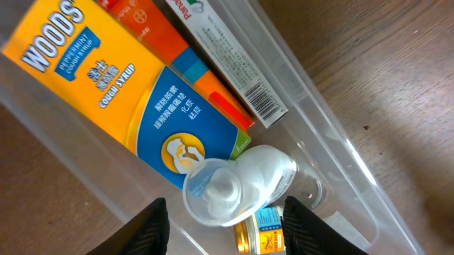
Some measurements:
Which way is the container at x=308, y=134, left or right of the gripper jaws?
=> right
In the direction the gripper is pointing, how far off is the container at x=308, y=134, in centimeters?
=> about 14.0cm
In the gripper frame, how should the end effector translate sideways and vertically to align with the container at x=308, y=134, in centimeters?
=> 8.3cm right, 3.8cm down
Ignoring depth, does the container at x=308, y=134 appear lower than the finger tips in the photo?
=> no
